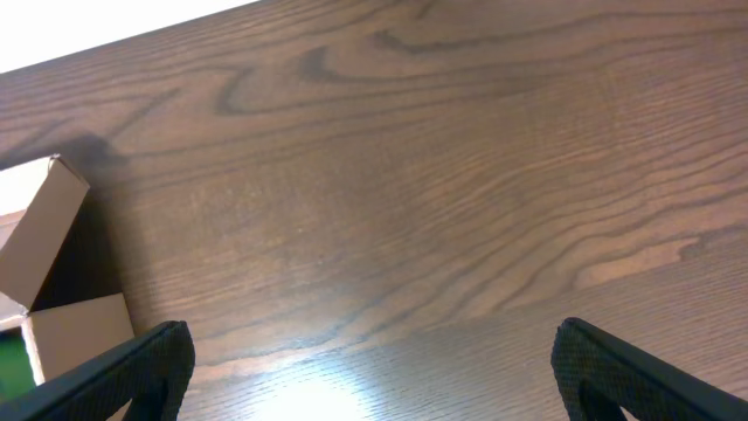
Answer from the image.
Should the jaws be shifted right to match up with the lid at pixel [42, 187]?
nope
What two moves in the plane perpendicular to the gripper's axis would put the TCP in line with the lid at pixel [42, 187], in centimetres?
27.1 centimetres to the left and 4.1 centimetres down
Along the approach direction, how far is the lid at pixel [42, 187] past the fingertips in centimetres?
21.4 centimetres
